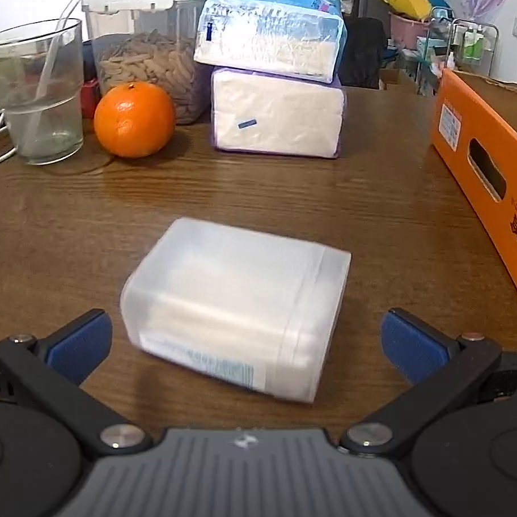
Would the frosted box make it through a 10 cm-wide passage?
yes
